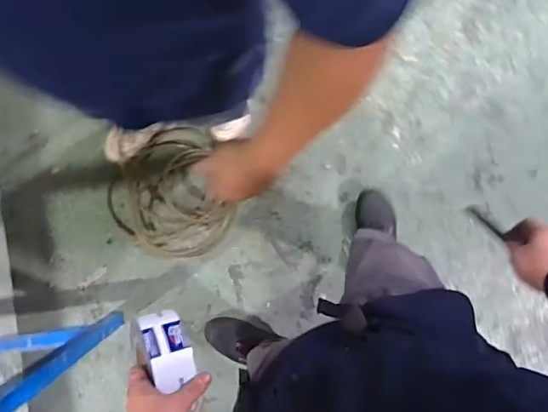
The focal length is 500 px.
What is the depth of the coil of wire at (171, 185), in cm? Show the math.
Opposite edges: (179, 125), (179, 257)
Physical size ≈ 39.2 cm
Size in the image = 257 - 125 = 132 px
Depth = focal length * physical size / size in the image = 500 * 39.2 / 132 = 148.5 cm
